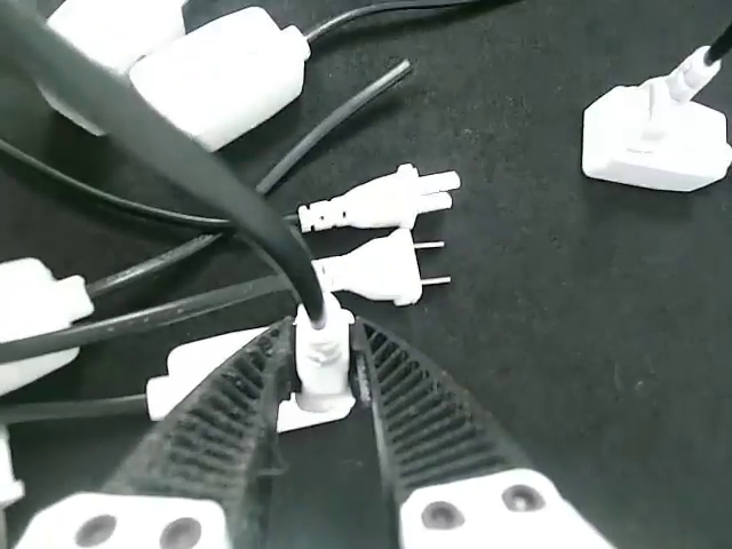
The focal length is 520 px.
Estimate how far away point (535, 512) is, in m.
0.075
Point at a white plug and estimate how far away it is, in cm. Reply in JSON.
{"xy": [380, 271], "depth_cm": 16.2}
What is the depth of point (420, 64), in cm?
19.2
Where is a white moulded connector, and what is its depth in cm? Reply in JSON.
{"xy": [227, 77], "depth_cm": 15.7}
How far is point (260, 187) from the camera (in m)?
0.171
